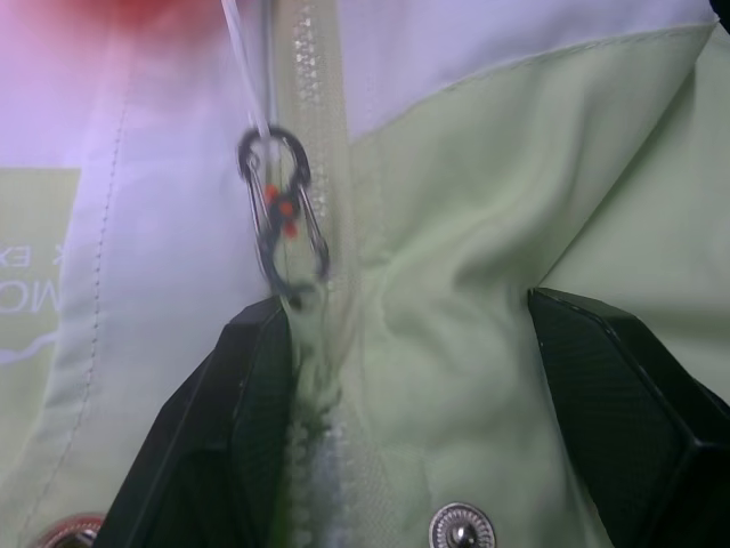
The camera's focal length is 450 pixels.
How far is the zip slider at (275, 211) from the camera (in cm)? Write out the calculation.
Actual size ≈ 1.3 cm
Edge pixels: (253, 217), (310, 204)
Apparent size = √((310 - 253)² + (217 - 204)²) = 58 px
Depth = focal length × actual size / apparent size = 450 × 1.3 / 58 = 10.1 cm
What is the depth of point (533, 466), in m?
0.080
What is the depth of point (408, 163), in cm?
9.9
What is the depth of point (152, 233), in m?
0.098
